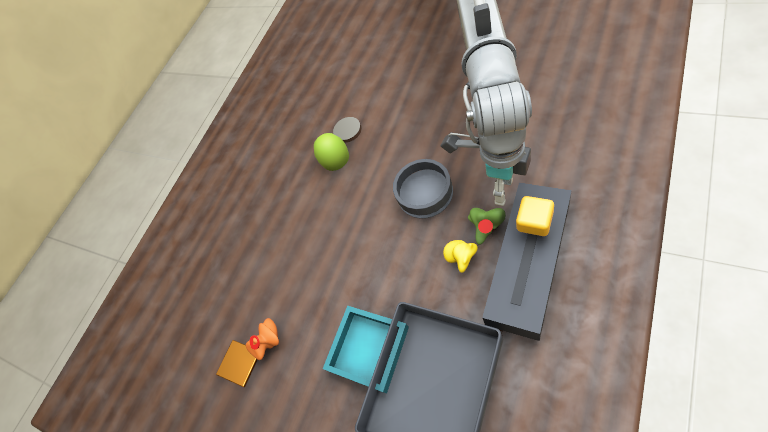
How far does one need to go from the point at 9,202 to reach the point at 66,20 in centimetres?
98.9

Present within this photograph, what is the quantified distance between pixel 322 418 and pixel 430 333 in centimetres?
23.7

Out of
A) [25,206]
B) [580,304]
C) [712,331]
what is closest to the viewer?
[580,304]

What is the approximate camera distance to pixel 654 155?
81.4 cm

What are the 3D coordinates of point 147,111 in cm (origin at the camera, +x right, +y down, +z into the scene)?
(-144.4, -63.8, 270.5)

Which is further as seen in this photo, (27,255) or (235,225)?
(27,255)

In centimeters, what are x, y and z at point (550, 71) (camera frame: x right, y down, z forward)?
(36.5, -31.7, 97.1)

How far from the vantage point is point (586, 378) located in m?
0.679

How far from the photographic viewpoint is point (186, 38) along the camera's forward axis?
116.72 inches

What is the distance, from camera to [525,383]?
2.297ft

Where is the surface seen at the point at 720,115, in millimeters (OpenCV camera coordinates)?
(1256, -375, 1654)

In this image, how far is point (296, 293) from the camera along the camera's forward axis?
894 millimetres

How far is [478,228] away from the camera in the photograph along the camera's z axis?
80.8cm

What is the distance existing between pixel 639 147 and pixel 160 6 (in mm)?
2962

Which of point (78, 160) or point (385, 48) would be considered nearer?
point (385, 48)

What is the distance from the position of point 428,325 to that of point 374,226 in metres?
0.238

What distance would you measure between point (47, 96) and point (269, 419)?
2.388 metres

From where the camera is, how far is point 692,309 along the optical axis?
54.57 inches

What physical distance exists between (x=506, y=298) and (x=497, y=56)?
0.375m

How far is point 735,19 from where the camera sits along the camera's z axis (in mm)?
1827

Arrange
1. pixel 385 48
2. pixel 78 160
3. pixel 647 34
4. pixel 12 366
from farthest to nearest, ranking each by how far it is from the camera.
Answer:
pixel 78 160, pixel 12 366, pixel 385 48, pixel 647 34

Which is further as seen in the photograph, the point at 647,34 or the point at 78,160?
the point at 78,160

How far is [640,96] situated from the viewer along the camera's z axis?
879mm
